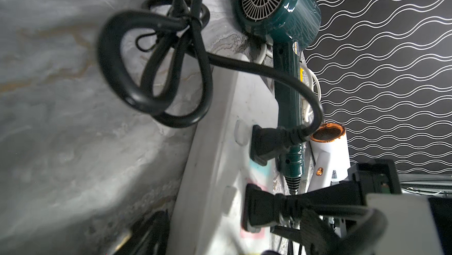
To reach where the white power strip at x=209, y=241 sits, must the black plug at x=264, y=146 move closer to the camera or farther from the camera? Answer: Closer
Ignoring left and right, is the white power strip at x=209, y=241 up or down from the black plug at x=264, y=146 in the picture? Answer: Down
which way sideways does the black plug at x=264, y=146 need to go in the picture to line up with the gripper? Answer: Left
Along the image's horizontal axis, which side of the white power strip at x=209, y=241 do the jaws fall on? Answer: Right
